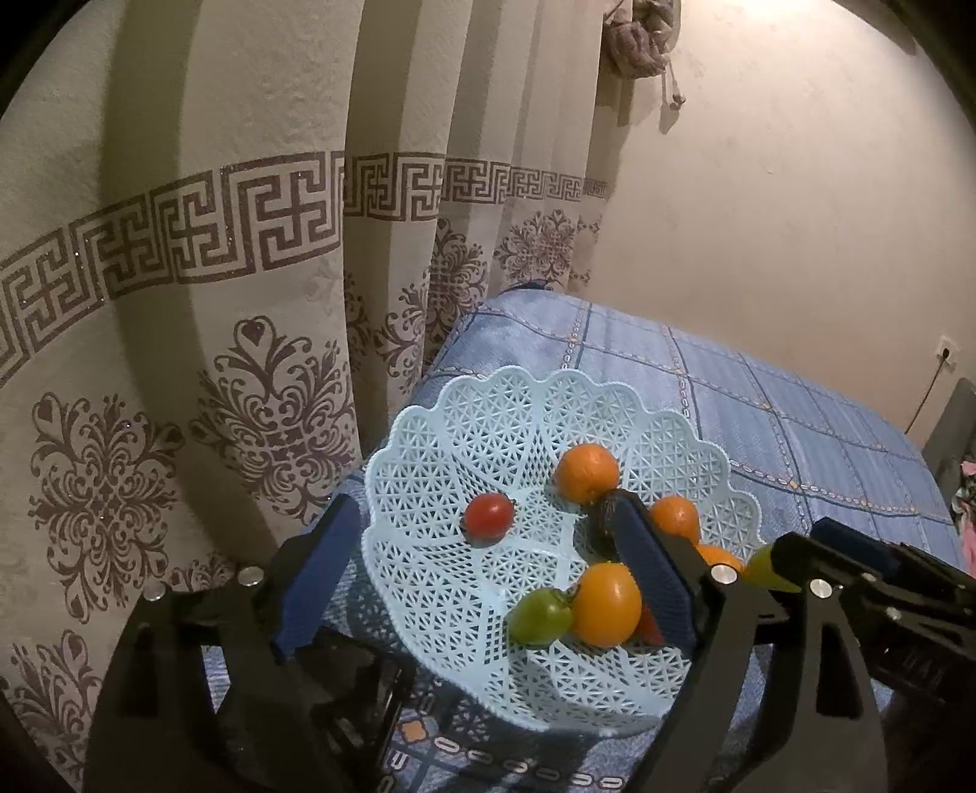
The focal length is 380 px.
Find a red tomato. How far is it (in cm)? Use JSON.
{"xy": [489, 516], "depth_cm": 19.2}
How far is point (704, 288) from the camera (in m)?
0.96
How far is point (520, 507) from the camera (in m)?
0.22
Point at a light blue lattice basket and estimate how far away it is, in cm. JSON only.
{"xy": [503, 430], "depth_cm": 24.1}
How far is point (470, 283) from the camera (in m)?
0.41
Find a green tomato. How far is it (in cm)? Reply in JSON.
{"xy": [540, 618], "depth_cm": 14.4}
